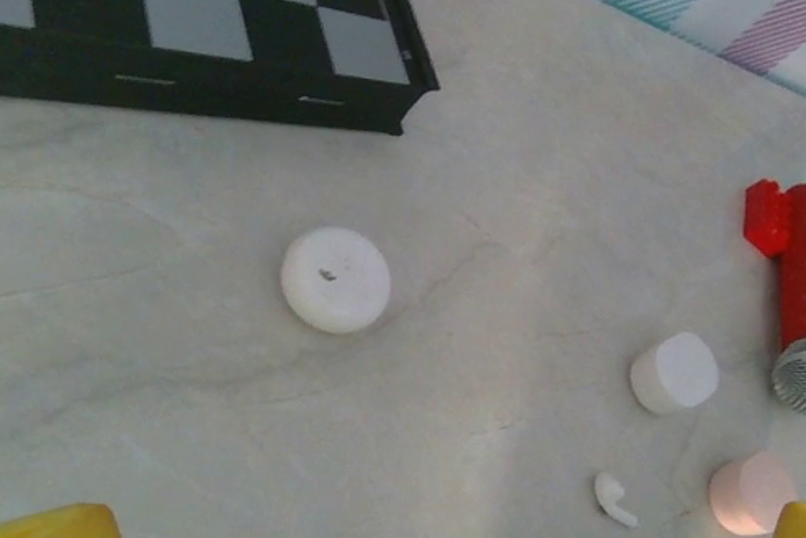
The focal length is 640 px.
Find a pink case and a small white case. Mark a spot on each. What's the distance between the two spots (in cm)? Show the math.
Pink case: at (752, 493), depth ≈ 35.5 cm
Small white case: at (676, 373), depth ≈ 36.2 cm
Difference in the image plane ≈ 7.8 cm
Depth difference = 36.2 - 35.5 = 0.7 cm
Straight-line distance = sqrt(difference in the image plane^2 + depth difference^2) = sqrt(7.8^2 + 0.7^2) = 7.8 cm
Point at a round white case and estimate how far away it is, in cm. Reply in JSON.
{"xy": [335, 280], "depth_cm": 27.3}
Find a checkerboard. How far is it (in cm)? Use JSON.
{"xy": [172, 0], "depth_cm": 26.2}
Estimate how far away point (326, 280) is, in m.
0.271
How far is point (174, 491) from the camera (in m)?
0.226
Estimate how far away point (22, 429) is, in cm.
20.9
